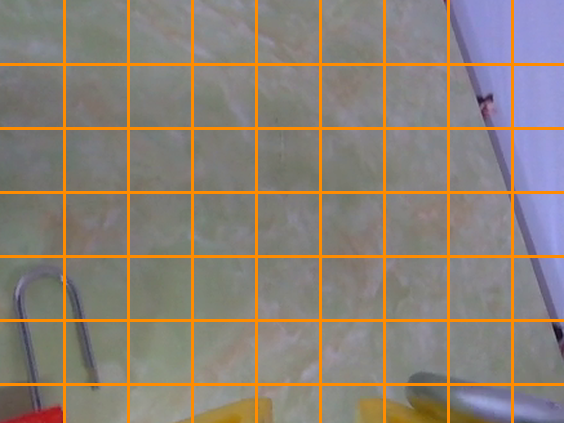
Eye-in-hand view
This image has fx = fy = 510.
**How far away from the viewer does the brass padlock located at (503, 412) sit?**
about 65mm

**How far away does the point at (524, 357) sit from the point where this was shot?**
about 501mm

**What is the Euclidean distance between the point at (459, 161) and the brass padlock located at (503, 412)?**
about 511mm

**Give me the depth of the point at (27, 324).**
about 219mm

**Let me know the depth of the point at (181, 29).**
about 336mm

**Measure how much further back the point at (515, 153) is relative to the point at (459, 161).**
about 99mm

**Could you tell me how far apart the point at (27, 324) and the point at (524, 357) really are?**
about 466mm

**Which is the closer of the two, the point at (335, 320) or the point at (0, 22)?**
the point at (0, 22)

